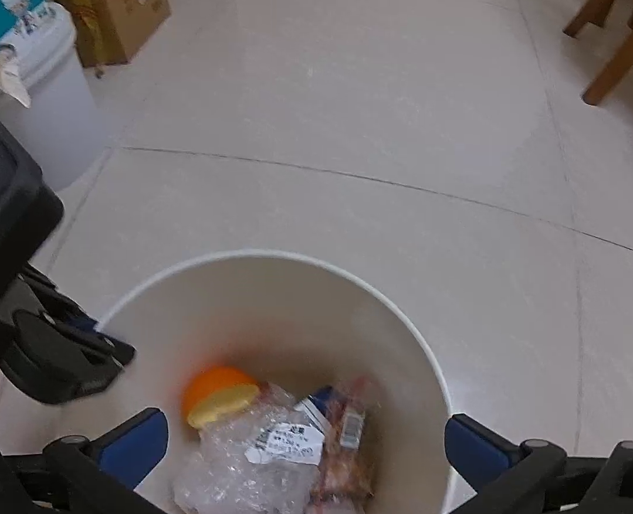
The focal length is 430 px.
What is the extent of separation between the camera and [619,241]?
594 mm

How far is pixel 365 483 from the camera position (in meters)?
0.317

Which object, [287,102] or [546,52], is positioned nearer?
[287,102]

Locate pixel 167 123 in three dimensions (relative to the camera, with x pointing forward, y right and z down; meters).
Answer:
(0.704, -0.245, -0.231)

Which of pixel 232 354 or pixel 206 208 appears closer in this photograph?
pixel 232 354

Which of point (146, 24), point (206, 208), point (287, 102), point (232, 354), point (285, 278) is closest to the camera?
point (285, 278)

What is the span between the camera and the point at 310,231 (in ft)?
1.929

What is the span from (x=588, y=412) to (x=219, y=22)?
39.03 inches

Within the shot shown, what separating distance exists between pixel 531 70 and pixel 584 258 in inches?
18.45

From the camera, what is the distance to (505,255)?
0.572 metres

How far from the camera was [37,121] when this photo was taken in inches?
20.84

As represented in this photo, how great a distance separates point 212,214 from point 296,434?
14.45 inches

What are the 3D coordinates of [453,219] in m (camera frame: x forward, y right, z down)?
(0.601, 0.187, -0.055)

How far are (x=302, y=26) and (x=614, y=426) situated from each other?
90.4cm

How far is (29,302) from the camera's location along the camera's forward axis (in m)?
0.166

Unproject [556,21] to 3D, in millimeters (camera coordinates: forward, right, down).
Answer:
(963, 643, -672)

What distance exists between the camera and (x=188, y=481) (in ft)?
1.052

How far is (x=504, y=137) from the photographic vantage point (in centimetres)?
69.2

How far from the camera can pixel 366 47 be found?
81.5 centimetres

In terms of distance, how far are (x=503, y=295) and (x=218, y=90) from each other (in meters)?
0.570

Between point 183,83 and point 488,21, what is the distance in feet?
2.340

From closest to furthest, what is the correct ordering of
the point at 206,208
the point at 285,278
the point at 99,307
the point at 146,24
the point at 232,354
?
the point at 285,278
the point at 232,354
the point at 99,307
the point at 206,208
the point at 146,24

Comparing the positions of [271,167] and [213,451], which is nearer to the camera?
[213,451]
